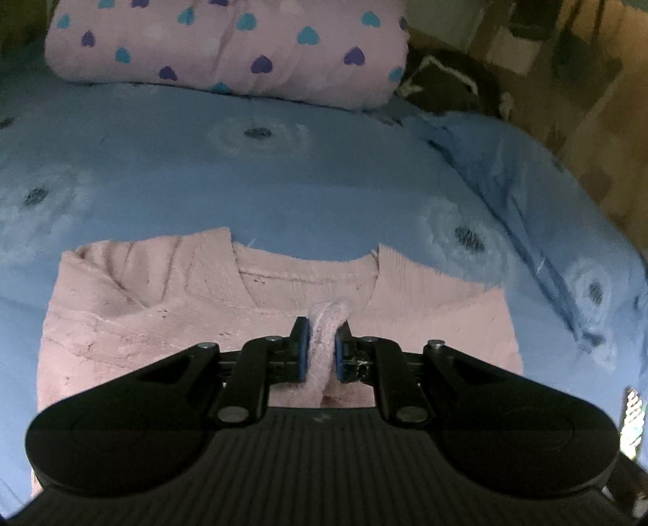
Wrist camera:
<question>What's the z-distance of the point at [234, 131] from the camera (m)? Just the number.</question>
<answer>0.450</answer>
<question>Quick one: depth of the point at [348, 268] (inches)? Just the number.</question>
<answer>11.7</answer>
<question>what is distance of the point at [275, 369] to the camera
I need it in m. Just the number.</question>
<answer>0.099</answer>
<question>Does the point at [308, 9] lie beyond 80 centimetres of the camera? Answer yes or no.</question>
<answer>No.</answer>
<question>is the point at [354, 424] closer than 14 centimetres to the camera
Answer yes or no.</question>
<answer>Yes.</answer>
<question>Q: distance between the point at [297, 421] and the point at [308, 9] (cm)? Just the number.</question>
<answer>62.6</answer>
